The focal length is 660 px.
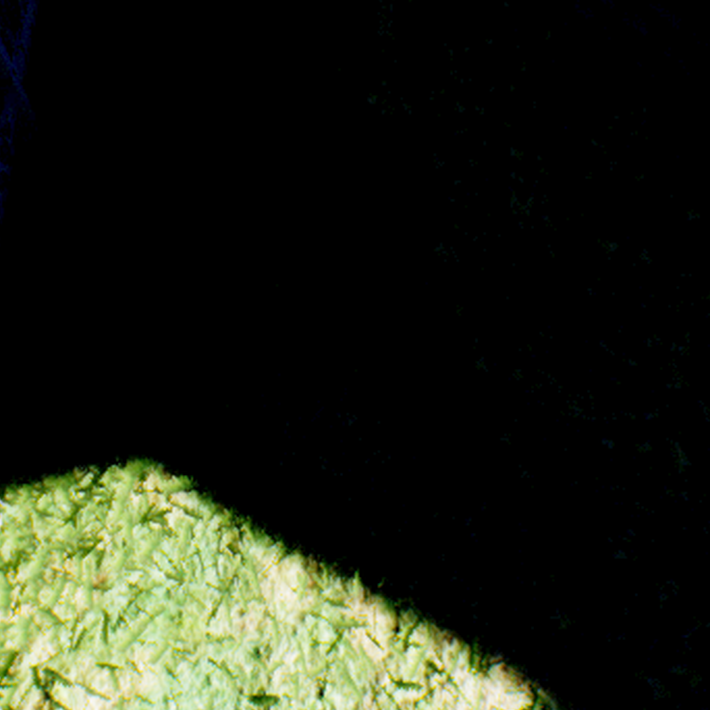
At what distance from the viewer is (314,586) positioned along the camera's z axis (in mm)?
2554

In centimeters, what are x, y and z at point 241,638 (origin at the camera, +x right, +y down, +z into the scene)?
(-43, 98, 247)

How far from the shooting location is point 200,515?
2.47m

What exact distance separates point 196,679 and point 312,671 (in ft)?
1.37

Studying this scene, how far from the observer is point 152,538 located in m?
2.44

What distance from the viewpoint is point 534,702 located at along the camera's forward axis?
2309 millimetres

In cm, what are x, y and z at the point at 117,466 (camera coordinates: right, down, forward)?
(-100, 45, 270)

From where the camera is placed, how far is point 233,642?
8.13 ft

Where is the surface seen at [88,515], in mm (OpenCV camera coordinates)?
(-1085, 635, 2608)

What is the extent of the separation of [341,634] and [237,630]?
421mm

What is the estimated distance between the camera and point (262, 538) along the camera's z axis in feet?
8.69

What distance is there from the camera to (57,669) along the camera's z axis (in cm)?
239

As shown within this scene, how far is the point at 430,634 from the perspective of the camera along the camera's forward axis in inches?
96.7

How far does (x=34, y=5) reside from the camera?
4.62 meters
